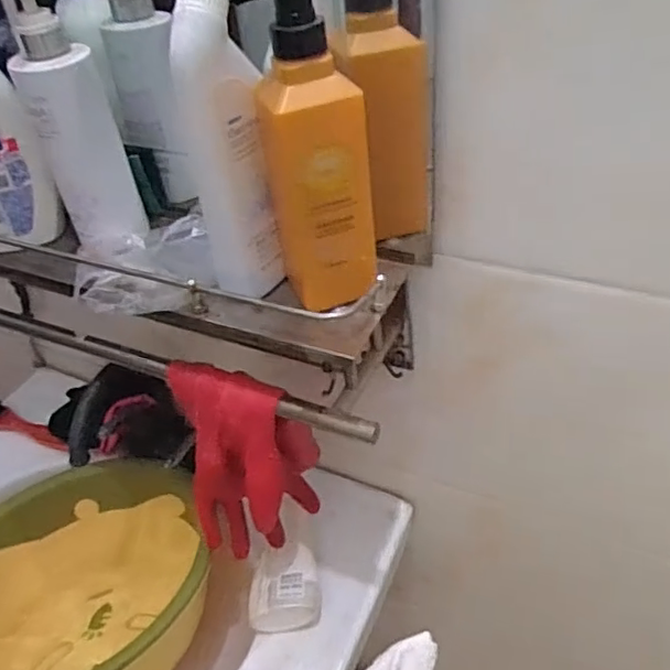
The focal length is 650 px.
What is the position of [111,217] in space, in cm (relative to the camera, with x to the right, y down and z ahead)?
(-19.9, -10.5, 57.2)

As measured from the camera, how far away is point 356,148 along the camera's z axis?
42.3 centimetres

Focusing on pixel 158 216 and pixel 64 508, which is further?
pixel 64 508

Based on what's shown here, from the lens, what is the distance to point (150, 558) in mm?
869

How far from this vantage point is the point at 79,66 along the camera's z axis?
1.625 ft

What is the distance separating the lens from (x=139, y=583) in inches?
33.42

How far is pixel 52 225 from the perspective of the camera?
61.2 centimetres

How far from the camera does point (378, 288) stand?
47.7 cm

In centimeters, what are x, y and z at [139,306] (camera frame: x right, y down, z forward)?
(-15.7, -2.3, 51.9)

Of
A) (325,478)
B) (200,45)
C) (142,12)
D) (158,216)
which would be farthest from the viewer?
(325,478)

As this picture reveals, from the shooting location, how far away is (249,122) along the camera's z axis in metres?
0.442

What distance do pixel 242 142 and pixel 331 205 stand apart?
0.077 metres

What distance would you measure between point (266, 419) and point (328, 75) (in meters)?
0.303

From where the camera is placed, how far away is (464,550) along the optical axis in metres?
0.847

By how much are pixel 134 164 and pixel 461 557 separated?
620mm

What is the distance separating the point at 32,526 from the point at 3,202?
45.3 cm

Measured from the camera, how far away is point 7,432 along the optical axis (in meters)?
0.924

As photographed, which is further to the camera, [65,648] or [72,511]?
[72,511]

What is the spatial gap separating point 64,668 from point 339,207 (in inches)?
25.49

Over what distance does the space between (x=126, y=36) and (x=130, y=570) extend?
65.2cm

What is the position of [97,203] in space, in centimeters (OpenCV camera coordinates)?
(-20.8, -11.6, 56.1)

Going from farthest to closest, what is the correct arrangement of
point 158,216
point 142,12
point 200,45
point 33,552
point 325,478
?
point 33,552 > point 325,478 > point 158,216 > point 142,12 > point 200,45

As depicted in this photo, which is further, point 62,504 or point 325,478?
point 62,504
